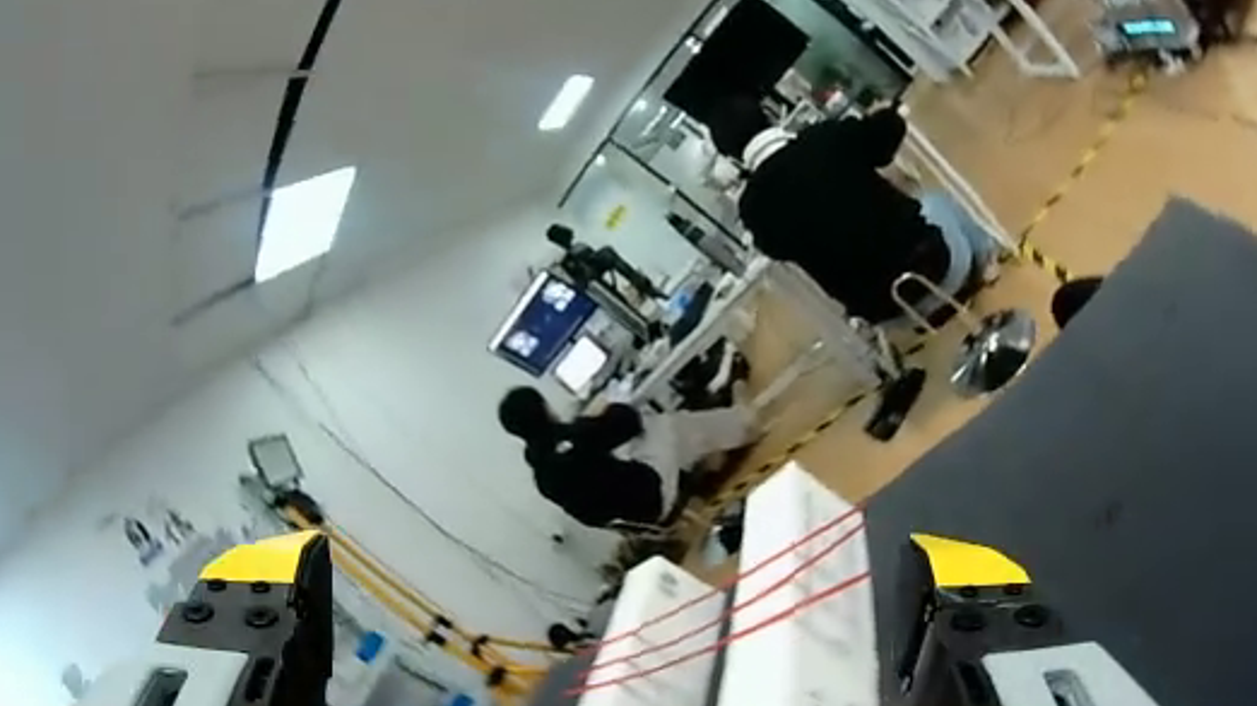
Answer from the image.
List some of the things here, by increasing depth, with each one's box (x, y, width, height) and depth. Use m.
- computer monitor: [248, 434, 55, 55]; 1.609 m
- white workbench: [621, 258, 147, 149]; 2.153 m
- computer monitor: [489, 270, 108, 106]; 2.671 m
- computer monitor: [554, 333, 58, 65]; 2.811 m

